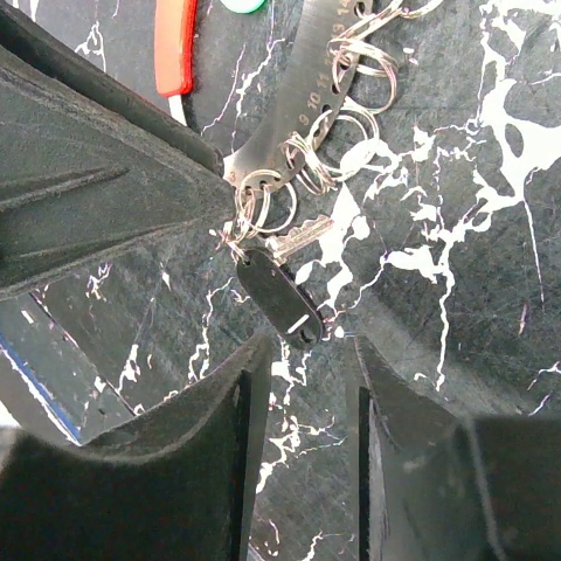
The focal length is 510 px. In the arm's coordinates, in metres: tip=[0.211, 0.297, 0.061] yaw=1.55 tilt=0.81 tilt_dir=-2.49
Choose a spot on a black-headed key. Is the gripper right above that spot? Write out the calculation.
Black-headed key: at (279, 298)
Where the gripper would land: (378, 305)
Error right in the image: about -0.043 m
Error up in the image: about -0.003 m
Image right, in the arm's axes = (cos(yaw), sin(yaw)) = (cos(1.55), sin(1.55)) = (0.021, 1.000)
Image up, in the arm's axes = (-sin(yaw), cos(yaw)) = (-1.000, 0.021)
Move = error right * image right + error up * image up = -0.043 * (0.021, 1.000) + (-0.003) * (-1.000, 0.021) = (0.002, -0.043) m
Target = tip + move = (0.211, 0.297) + (0.002, -0.043) = (0.213, 0.254) m
Length of the move = sqrt(0.002^2 + (-0.043)^2) = 0.043 m
Lined up (within 0.02 m)? 0.043 >= 0.02, so no
